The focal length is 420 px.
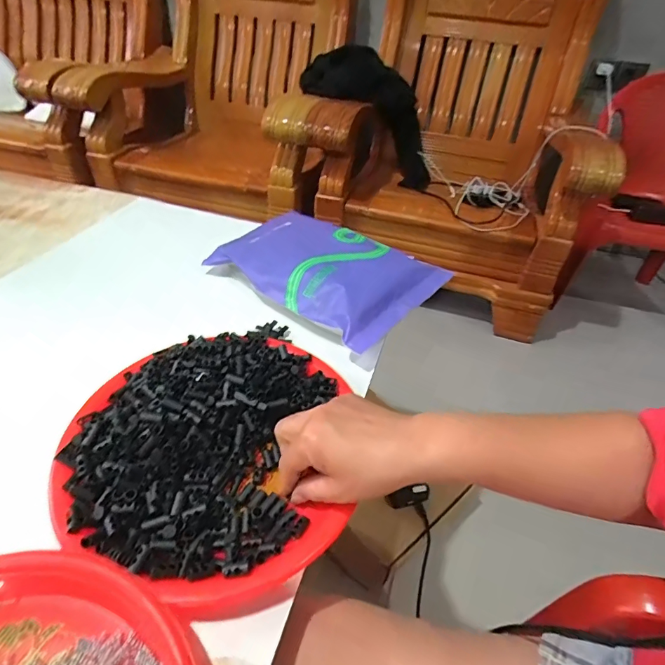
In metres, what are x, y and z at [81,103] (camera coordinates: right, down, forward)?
(-0.760, -0.694, 1.283)

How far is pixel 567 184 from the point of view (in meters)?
1.012

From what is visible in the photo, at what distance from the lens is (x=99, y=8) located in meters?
1.669

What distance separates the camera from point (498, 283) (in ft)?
4.127

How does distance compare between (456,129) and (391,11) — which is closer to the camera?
(391,11)

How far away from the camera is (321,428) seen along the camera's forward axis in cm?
30.6

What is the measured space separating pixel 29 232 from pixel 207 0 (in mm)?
1381

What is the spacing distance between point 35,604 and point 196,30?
187.1 cm

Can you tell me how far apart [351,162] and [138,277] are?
0.708m

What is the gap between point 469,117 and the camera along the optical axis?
153.7 cm

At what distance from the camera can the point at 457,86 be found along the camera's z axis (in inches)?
57.16

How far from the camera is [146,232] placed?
0.722 meters

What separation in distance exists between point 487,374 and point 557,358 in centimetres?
23.5

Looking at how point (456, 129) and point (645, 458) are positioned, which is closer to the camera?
point (645, 458)

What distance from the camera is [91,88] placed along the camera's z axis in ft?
4.176

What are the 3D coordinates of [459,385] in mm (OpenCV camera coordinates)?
(462, 193, 1545)

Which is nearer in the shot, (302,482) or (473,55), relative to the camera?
(302,482)

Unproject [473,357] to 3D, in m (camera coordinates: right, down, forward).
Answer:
(0.499, 0.088, 1.493)

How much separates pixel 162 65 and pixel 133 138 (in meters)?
0.306

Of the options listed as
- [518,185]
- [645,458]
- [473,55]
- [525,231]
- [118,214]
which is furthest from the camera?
[518,185]

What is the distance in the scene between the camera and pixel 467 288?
1.281 metres

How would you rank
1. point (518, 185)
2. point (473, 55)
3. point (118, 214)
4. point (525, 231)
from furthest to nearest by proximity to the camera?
1. point (518, 185)
2. point (473, 55)
3. point (525, 231)
4. point (118, 214)

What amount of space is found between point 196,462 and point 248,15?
1794mm
